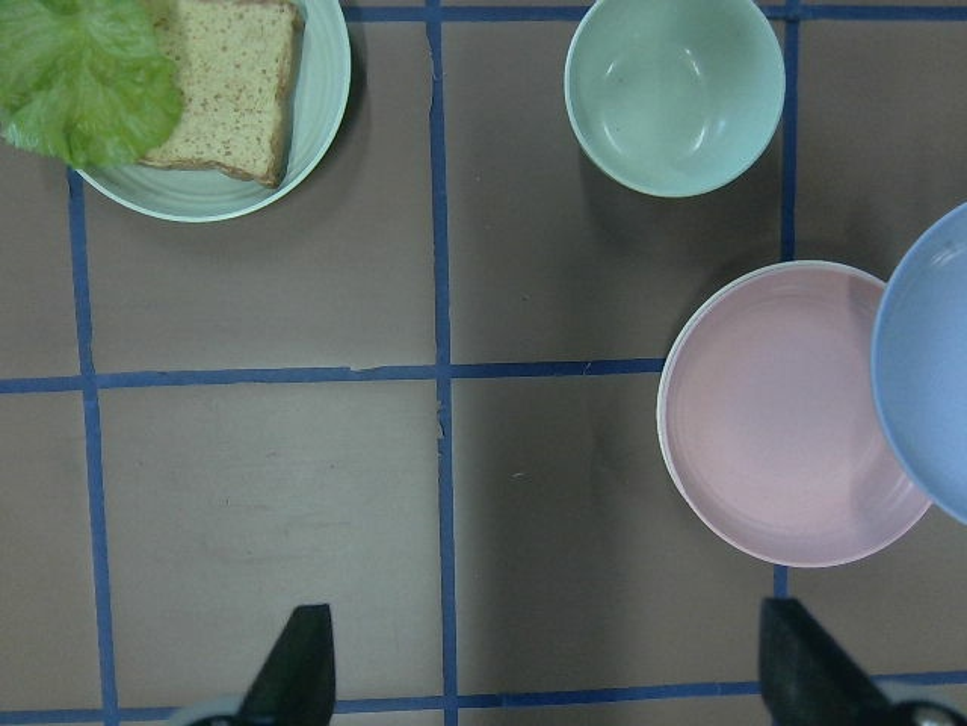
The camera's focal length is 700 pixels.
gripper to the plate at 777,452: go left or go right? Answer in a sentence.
To center on the plate at 777,452, the arm must translate right.
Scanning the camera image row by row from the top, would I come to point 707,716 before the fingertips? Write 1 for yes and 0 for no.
0.
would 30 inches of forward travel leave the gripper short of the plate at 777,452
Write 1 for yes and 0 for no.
0
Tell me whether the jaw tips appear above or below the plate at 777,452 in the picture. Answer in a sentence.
In the picture, the jaw tips are below the plate at 777,452.
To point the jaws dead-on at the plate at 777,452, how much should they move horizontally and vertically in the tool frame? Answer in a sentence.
The sideways and vertical offset from the gripper's axis to the plate at 777,452 is 7.5 inches right and 1.7 inches down.
